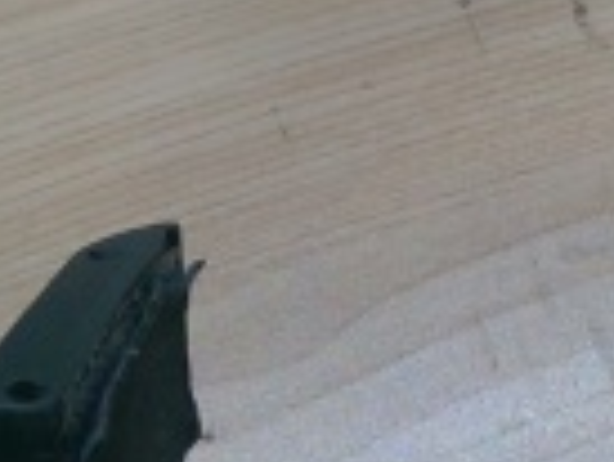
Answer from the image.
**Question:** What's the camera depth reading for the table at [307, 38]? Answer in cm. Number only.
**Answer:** 20.1

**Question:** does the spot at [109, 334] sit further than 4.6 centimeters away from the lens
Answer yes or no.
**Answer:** yes

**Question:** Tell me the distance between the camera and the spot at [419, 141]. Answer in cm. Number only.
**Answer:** 18.8

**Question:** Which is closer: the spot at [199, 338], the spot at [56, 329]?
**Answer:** spot at [56, 329]

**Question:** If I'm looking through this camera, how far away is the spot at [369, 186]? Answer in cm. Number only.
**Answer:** 18.6

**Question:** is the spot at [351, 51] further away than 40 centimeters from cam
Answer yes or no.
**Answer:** no

